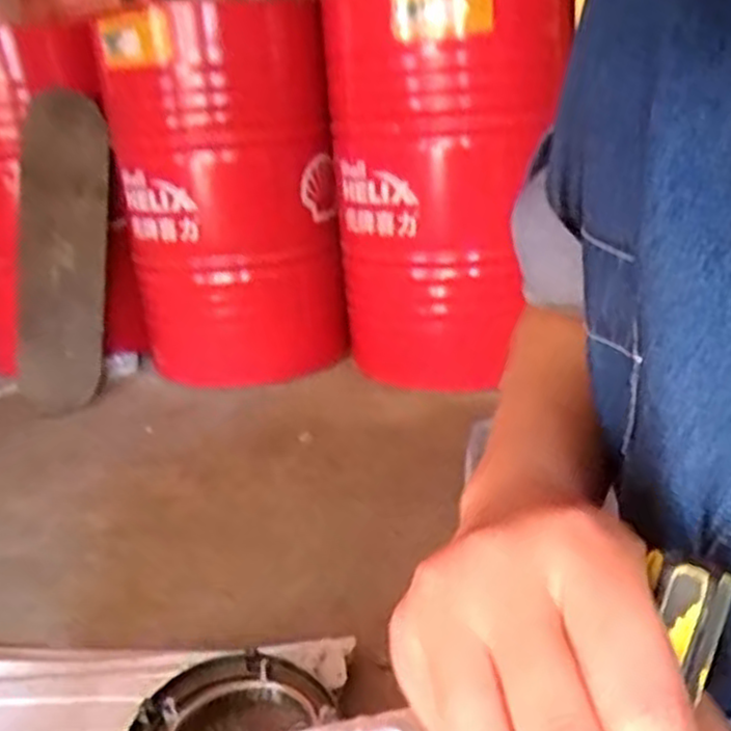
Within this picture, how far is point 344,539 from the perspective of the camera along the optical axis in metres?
1.22

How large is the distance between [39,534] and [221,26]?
3.678ft

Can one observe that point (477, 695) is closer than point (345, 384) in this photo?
Yes

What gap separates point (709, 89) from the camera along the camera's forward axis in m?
0.22

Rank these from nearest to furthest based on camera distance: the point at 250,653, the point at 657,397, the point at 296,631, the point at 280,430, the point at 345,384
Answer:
the point at 657,397 < the point at 250,653 < the point at 296,631 < the point at 280,430 < the point at 345,384

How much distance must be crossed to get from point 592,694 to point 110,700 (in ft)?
2.92

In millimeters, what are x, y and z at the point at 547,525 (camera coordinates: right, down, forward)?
(46, 41, 196)

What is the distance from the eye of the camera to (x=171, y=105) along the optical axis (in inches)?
67.96

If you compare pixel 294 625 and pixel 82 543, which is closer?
pixel 294 625

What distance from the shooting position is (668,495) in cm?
21.9

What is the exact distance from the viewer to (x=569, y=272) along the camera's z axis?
14.61 inches

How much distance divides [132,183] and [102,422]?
20.78 inches

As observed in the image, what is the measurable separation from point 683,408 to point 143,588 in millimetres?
1095

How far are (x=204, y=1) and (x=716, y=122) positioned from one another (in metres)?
1.73

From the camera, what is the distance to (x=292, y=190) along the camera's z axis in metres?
1.83

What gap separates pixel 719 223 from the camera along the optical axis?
21.8cm

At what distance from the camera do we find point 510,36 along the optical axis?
159.0cm

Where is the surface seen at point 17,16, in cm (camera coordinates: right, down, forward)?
(-78.0, -78.2, 181.8)

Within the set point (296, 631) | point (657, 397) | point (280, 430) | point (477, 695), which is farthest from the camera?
point (280, 430)

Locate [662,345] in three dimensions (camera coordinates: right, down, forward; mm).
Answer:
(84, -6, 219)

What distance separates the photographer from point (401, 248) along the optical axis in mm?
1751

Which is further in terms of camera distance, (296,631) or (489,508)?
(296,631)

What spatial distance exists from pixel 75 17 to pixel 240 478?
1.40 m
